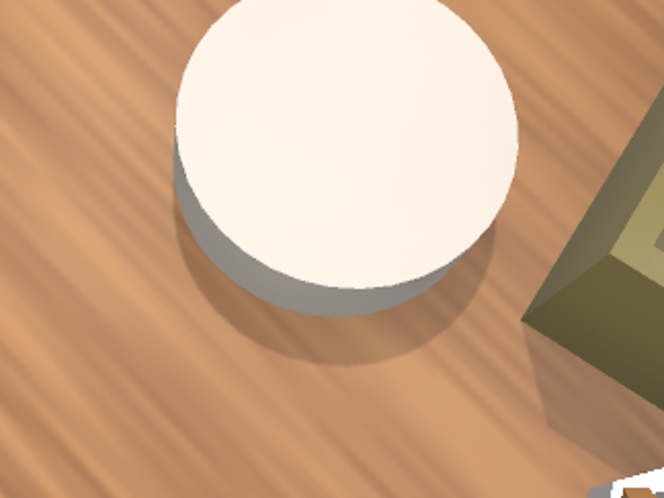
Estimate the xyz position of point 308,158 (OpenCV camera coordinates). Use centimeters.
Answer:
(-0.4, -1.5, 18.0)

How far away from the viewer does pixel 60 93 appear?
7.73 inches

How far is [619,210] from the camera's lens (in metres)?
0.176

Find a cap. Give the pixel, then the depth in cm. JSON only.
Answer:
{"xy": [341, 142], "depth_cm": 18.2}

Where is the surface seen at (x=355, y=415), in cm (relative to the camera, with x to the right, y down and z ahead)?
(0.4, 2.9, 18.6)

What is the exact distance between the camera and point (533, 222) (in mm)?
204

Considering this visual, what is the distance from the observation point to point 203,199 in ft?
0.574

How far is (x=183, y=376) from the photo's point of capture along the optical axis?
7.22 inches

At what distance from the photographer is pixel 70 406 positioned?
17.8 centimetres

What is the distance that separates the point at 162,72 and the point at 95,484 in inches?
3.06

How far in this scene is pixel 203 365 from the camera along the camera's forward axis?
0.185 m

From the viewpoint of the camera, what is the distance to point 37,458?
17.4 cm
